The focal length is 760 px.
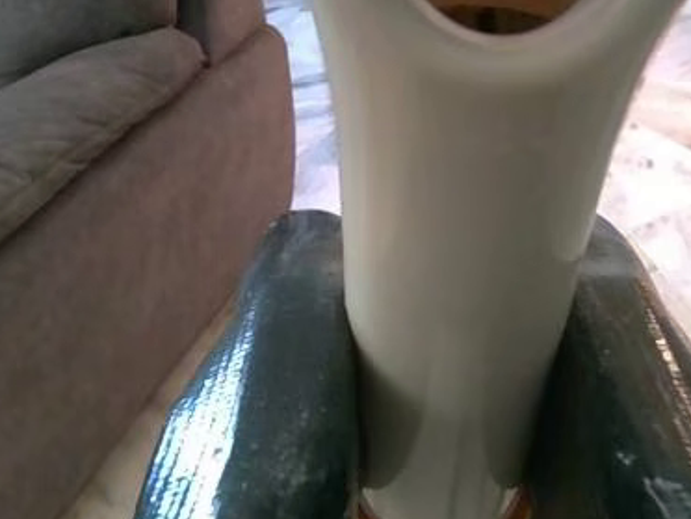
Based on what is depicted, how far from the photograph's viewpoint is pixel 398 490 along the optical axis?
84 millimetres

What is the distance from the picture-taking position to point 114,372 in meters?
0.983

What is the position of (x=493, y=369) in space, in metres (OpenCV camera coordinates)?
(0.013, 0.010, 0.069)

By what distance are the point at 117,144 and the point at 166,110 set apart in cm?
9.9

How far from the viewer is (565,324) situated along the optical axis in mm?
67

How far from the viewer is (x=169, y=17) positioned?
41.38 inches

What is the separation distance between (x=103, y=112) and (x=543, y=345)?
35.79 inches

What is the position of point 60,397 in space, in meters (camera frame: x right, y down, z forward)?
(-0.328, 0.156, 0.904)

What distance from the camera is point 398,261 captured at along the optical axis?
6.3cm

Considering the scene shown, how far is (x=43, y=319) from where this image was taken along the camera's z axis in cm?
86.5

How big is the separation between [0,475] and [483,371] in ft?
2.991

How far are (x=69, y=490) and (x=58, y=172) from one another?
398 mm

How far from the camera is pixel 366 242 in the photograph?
0.065m

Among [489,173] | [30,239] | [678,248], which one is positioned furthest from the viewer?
[678,248]

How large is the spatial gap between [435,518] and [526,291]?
0.034 metres

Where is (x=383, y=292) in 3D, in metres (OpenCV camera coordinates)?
(0.003, 0.003, 0.066)

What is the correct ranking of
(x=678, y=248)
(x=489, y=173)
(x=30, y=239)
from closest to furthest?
(x=489, y=173)
(x=30, y=239)
(x=678, y=248)

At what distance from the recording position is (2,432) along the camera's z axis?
0.854 m

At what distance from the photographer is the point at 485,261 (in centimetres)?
6.1

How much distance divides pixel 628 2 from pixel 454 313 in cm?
3.1

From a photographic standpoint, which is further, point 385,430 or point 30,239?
point 30,239
